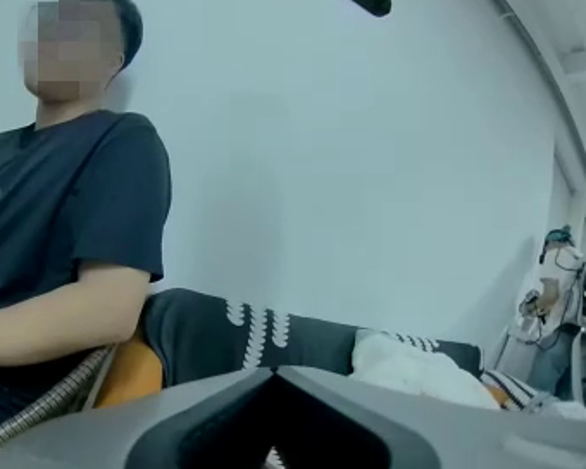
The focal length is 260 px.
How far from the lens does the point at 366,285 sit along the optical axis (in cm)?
81.9

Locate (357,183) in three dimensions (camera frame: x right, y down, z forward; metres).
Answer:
(0.194, -0.152, 0.773)

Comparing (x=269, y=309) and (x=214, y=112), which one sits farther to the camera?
(x=269, y=309)

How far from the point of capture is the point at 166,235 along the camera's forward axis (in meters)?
0.574

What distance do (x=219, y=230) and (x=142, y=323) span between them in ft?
0.929

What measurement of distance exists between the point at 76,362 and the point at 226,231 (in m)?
0.437

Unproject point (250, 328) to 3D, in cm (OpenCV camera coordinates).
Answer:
(-10.1, 23.1, 61.4)

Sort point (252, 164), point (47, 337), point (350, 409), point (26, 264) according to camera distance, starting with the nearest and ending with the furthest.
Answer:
point (350, 409) < point (47, 337) < point (26, 264) < point (252, 164)

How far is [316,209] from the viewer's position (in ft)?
2.374

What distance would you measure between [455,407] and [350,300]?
75.9 centimetres

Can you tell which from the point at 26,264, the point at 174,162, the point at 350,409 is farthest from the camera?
the point at 174,162

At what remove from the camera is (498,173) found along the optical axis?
113.5 centimetres

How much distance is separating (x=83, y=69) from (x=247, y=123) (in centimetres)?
38.5

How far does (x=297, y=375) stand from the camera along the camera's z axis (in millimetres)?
96

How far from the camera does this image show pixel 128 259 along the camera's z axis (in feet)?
0.912

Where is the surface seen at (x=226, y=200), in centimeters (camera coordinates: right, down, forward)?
(-16.1, -8.3, 62.3)

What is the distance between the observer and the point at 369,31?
2.492 ft

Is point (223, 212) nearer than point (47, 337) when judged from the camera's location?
No

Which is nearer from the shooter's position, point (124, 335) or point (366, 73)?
point (124, 335)

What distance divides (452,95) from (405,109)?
1.072ft

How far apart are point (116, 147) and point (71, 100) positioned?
0.186 m

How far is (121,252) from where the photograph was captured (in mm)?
272

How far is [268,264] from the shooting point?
2.228 ft
